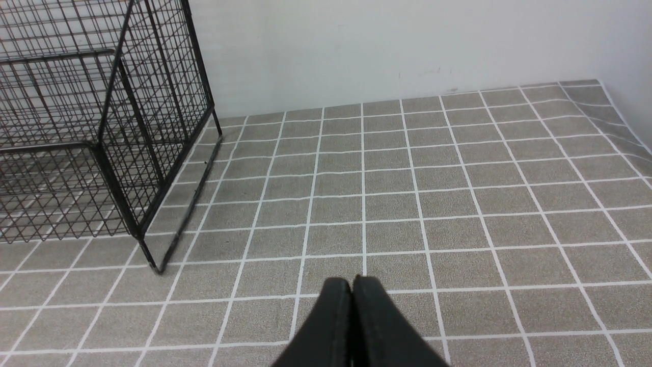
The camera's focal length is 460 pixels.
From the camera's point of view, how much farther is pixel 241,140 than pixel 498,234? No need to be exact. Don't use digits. Twenty-one centimetres
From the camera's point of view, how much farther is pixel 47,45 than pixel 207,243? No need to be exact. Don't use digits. Eighteen centimetres
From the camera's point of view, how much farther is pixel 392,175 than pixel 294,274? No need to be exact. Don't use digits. Twelve centimetres
